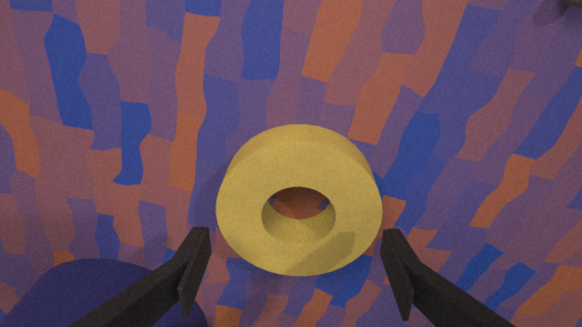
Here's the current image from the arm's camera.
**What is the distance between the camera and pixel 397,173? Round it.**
Roughly 15 centimeters from the viewpoint.

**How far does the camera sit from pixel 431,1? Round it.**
12 centimeters.

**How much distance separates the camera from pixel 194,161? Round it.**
I'd estimate 15 centimeters.

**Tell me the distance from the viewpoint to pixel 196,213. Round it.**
Roughly 17 centimeters.

